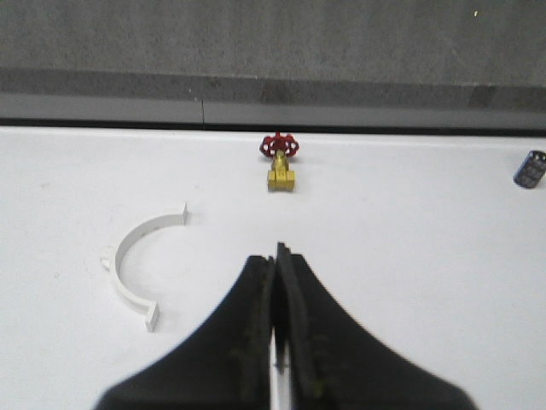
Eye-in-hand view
Prompt: Okay, the surface at (69, 278) versus the surface at (190, 344): which one's closer to the camera?
Response: I'd say the surface at (190, 344).

Prompt: Okay, the surface at (41, 387) versus the surface at (336, 317): which one's closer to the camera?
Response: I'd say the surface at (336, 317).

Prompt: Not the pixel distance, the real one: how far is the surface at (52, 14) from the surface at (135, 137)? In centimeters, please.
Response: About 19.5 cm, straight-line.

Prompt: how far away is the surface at (69, 278) from the surface at (518, 67)
In centimeters, please.
Response: approx 62.8 cm

